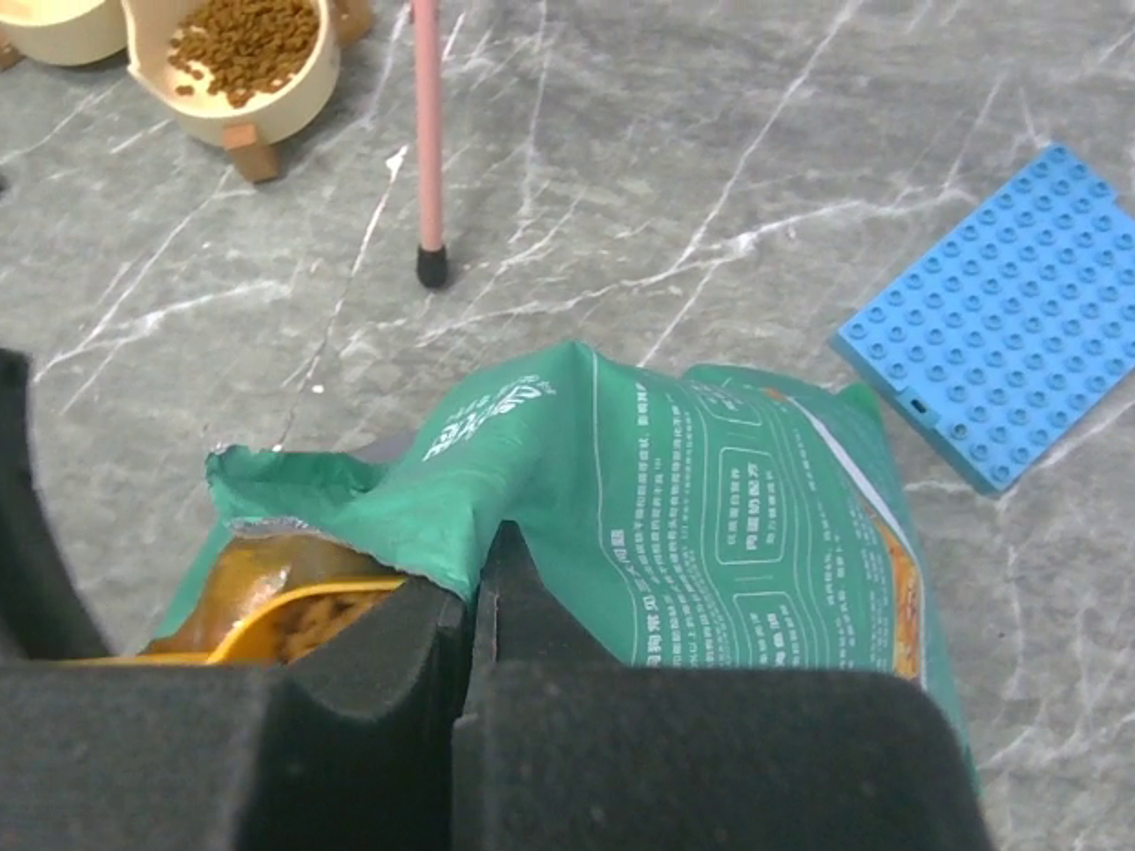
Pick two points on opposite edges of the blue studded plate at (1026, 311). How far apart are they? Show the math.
Real size: about 12.7 cm
Opposite edges: (950, 231), (1104, 395)
Size in the image = sqrt((1104 - 950)^2 + (395 - 231)^2) = 225 px
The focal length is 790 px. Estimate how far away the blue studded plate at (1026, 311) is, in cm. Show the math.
Distance from the camera = focal length * real size / size in the image = 790 * 12.7 / 225 = 44.6 cm
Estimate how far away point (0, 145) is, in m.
0.544
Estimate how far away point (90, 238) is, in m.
0.525
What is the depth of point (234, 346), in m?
0.503
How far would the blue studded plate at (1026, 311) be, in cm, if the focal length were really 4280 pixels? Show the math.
Distance from the camera = focal length * real size / size in the image = 4280 * 12.7 / 225 = 241.6 cm
